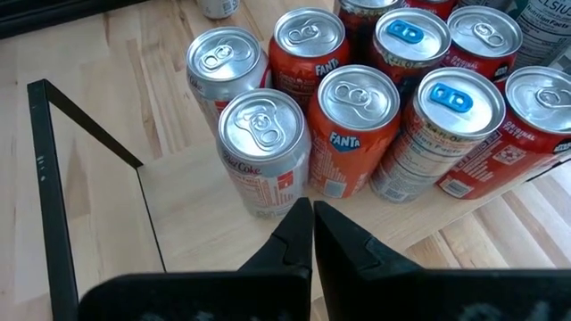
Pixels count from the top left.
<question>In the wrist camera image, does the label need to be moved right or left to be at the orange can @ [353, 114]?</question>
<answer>left</answer>
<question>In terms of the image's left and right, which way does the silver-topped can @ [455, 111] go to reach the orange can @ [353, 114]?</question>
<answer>left</answer>
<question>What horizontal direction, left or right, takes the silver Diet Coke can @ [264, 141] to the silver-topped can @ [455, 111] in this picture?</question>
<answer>right</answer>
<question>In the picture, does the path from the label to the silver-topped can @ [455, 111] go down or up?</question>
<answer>down</answer>
